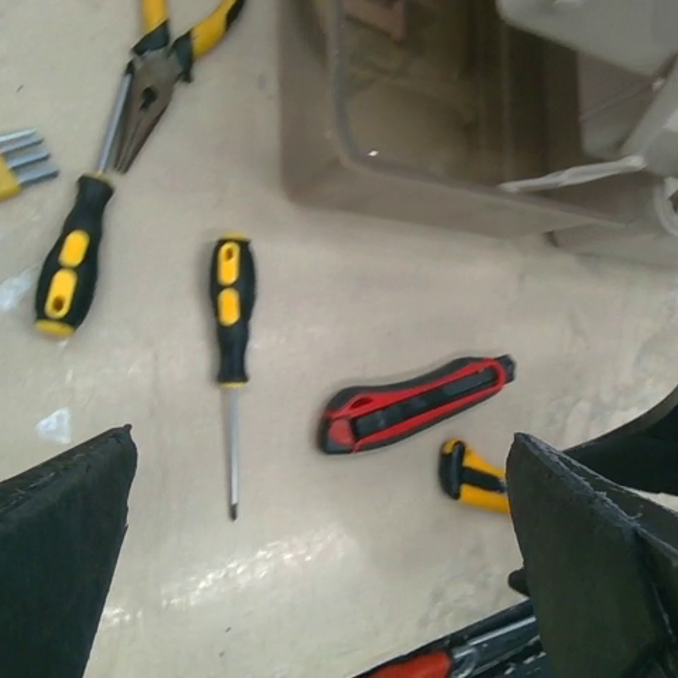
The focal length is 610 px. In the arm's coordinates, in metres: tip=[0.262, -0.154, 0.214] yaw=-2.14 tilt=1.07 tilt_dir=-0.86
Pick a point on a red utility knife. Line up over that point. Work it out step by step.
Red utility knife: pixel (376, 415)
Spot straight below the gripper: (156, 441)
Gap right in the picture ≈ 0.127 m
Gap up in the picture ≈ 0.016 m
Picture right, in the arm's axes = (cos(yaw), sin(yaw)) = (cos(-2.14), sin(-2.14)) = (-0.539, -0.842)
Picture up, in the arm's axes = (-sin(yaw), cos(yaw)) = (0.842, -0.539)
Move = gap right × picture right + gap up × picture up = 0.127 × (-0.539, -0.842) + 0.016 × (0.842, -0.539) = (-0.055, -0.116) m
Target = tip + move = (0.262, -0.154) + (-0.055, -0.116) = (0.207, -0.270) m
Length of the move = √((-0.055)² + (-0.116)²) = 0.128 m
Lined up before the move (within 0.02 m)? 0.128 ≥ 0.02, so no
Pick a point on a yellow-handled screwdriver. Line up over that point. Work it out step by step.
Yellow-handled screwdriver: pixel (233, 274)
Spot straight below the gripper: (156, 441)
Gap right in the picture ≈ 0.031 m
Gap up in the picture ≈ 0.089 m
Picture right, in the arm's axes = (cos(yaw), sin(yaw)) = (cos(-2.14), sin(-2.14)) = (-0.539, -0.842)
Picture up, in the arm's axes = (-sin(yaw), cos(yaw)) = (0.842, -0.539)
Move = gap right × picture right + gap up × picture up = 0.031 × (-0.539, -0.842) + 0.089 × (0.842, -0.539) = (0.058, -0.074) m
Target = tip + move = (0.262, -0.154) + (0.058, -0.074) = (0.320, -0.228) m
Length of the move = √(0.058² + (-0.074)²) = 0.094 m
Lined up before the move (within 0.02 m)? 0.094 ≥ 0.02, so no
